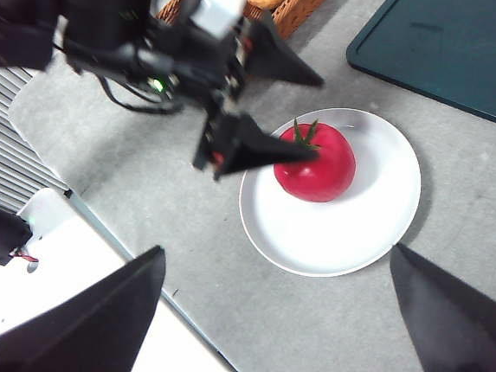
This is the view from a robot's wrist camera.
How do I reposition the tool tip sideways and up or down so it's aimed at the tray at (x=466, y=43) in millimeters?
Right 205 mm / up 39 mm

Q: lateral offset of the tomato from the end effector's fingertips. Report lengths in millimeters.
Right 34 mm

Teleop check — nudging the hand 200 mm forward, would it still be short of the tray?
Yes

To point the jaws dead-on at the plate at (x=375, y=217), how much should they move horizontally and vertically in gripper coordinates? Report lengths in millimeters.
Right 92 mm / down 111 mm

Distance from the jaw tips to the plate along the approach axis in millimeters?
Roughly 224 mm

